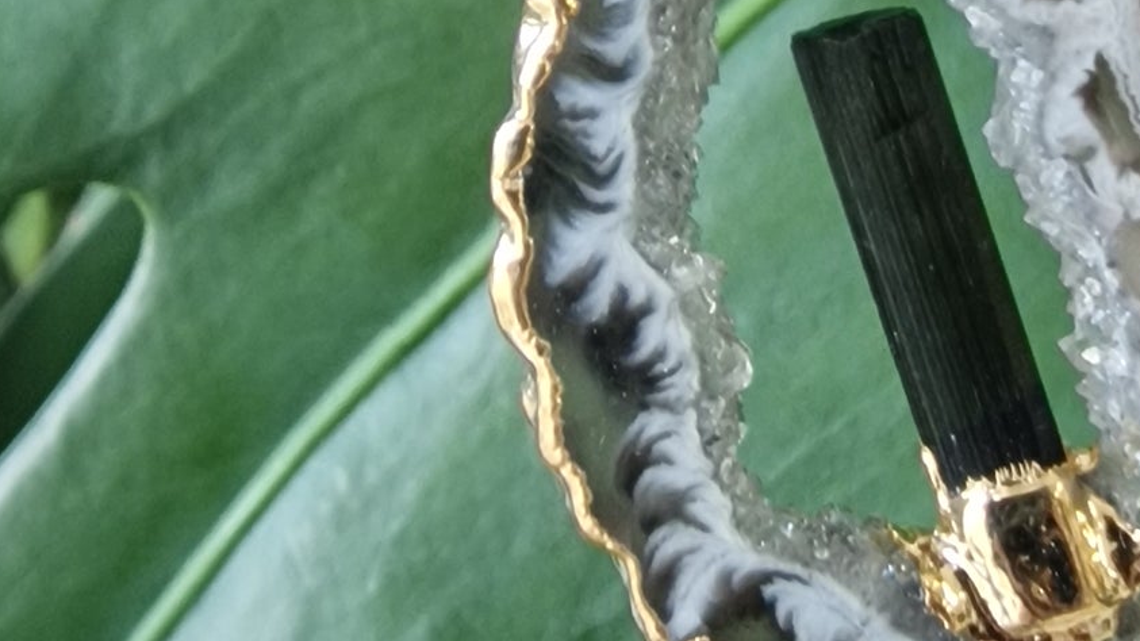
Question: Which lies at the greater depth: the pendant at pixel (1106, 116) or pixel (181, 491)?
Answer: Pixel (181, 491).

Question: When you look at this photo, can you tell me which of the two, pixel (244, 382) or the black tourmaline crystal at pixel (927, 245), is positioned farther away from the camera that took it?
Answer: Pixel (244, 382).

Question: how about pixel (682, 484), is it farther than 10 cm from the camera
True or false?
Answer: True.

